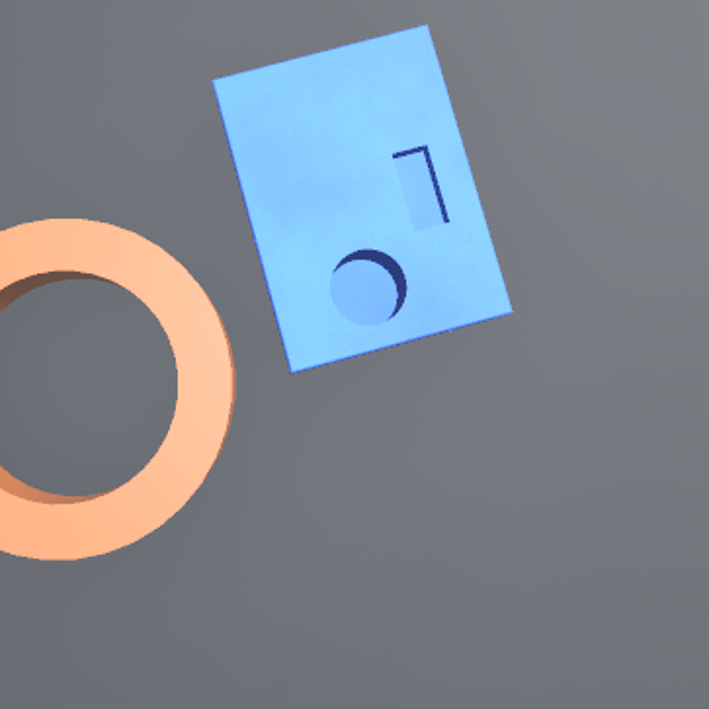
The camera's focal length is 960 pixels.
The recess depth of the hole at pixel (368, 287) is 2.7 centimeters.
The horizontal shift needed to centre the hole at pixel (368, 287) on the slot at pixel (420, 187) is 3.7 centimeters.
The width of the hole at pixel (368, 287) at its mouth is 2.5 centimeters.
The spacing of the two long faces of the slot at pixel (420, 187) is 1.2 centimeters.
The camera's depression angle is 85 deg.
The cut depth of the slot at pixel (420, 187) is 0.9 centimeters.
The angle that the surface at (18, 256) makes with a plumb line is 90 deg.
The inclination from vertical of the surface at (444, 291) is 90 deg.
